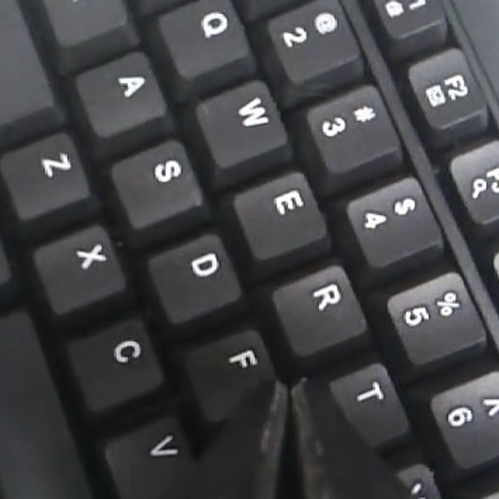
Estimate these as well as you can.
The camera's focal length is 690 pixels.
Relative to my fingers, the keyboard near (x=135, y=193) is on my left.
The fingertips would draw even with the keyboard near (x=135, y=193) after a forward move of 0.027 metres.
